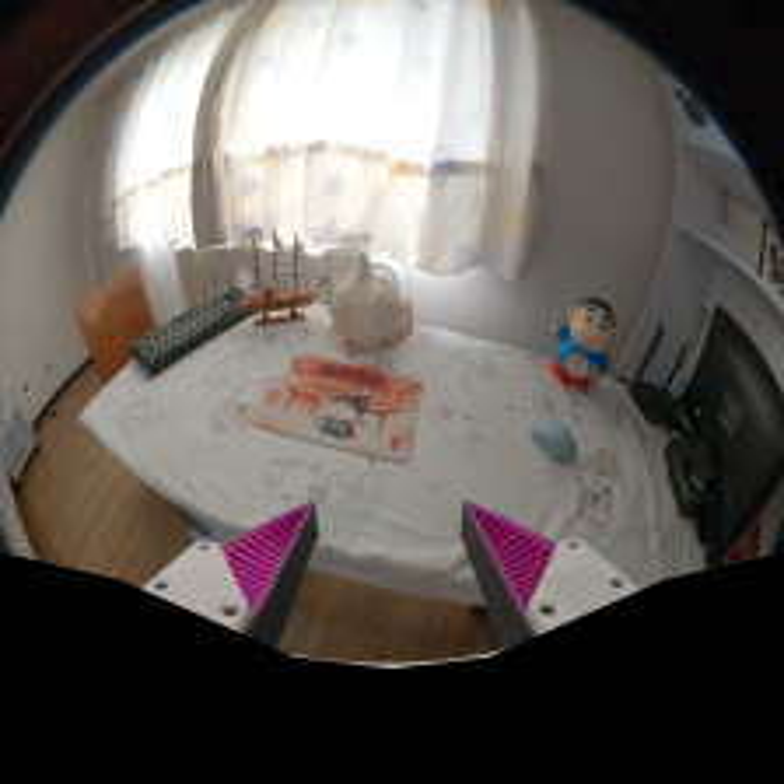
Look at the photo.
At what distance from the camera does the model ship appear? 60.8 cm
Determine whether the abacus or the white cloth is closer to the camera. the white cloth
How long does the colourful printed mat measure from end to end? 27.6 cm
how far away is the white cloth at [211, 439] from the model ship at [281, 271] 39.1 cm
